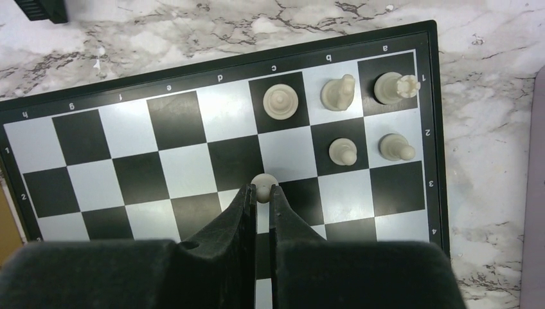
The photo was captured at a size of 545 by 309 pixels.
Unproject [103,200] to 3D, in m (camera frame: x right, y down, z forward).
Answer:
(-0.112, 0.029, 0.182)

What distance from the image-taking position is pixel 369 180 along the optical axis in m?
0.17

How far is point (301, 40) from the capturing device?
17.3 cm

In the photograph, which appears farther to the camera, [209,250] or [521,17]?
[521,17]

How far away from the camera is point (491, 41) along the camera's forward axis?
0.551 ft

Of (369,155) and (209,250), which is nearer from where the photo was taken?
(209,250)

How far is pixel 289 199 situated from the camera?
0.575ft

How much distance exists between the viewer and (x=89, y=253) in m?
0.03

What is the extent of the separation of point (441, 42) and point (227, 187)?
0.16 metres

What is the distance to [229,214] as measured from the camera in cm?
10.1

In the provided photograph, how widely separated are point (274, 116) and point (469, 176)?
137 mm

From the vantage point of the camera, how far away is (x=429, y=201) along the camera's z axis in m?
0.17

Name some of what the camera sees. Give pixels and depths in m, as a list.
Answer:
- marble table (193,32): 0.175 m
- pale pawn (263,183): 0.161 m
- rook (389,88): 0.149 m
- board (128,154): 0.175 m
- knight (339,92): 0.137 m

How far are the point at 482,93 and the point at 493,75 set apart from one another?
0.040 ft

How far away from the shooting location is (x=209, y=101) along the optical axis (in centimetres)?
16.6

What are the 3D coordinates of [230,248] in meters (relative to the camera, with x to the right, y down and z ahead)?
(-0.011, 0.023, 0.069)

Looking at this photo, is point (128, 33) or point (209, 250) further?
point (128, 33)

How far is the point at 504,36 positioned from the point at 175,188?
22.3cm
